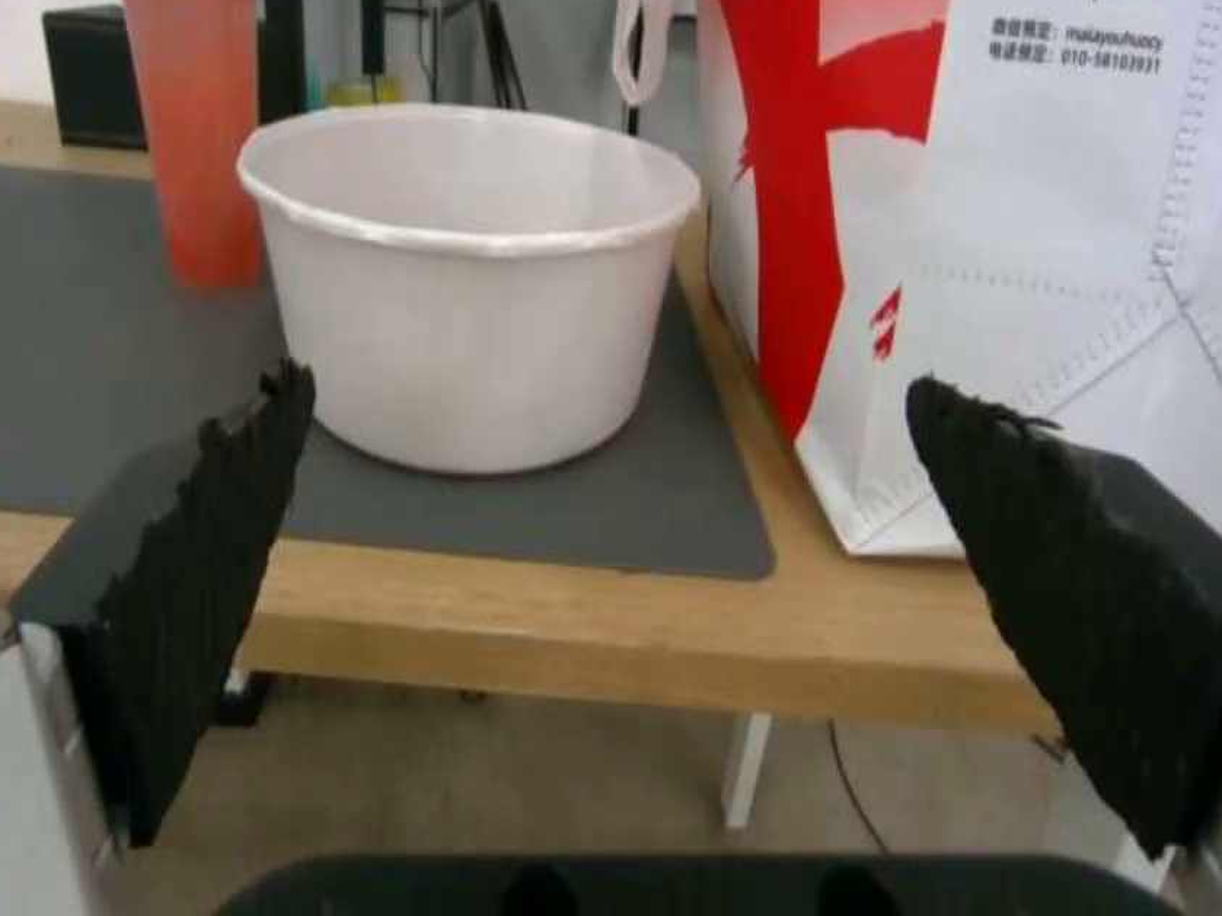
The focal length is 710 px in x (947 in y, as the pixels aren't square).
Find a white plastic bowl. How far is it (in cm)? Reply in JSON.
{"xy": [471, 258], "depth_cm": 27.0}
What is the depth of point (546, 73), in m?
2.790
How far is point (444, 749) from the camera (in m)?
1.211
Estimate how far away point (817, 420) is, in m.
0.298
